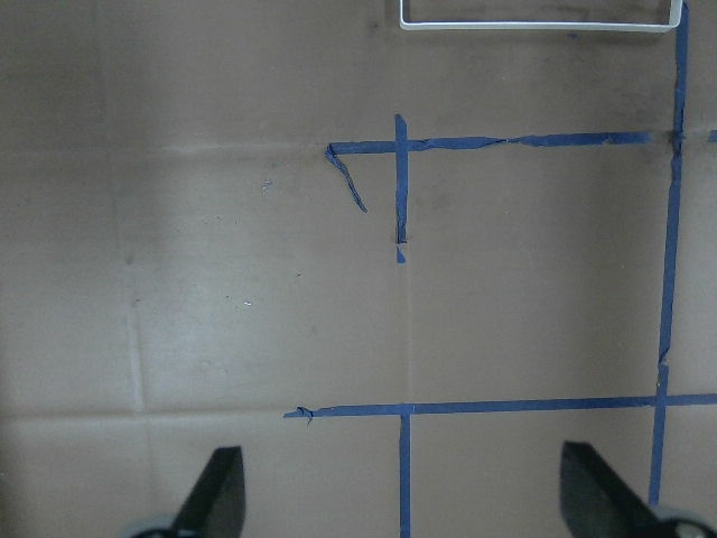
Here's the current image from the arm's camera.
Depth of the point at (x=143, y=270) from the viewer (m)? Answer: 0.468 meters
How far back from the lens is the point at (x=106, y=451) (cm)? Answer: 49.7 centimeters
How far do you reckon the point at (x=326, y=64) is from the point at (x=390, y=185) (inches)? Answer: 4.5 inches
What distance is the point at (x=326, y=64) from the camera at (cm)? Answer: 43.9 centimeters
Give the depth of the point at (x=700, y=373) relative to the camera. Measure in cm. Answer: 48.3 centimeters
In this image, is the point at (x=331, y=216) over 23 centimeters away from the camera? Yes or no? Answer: yes
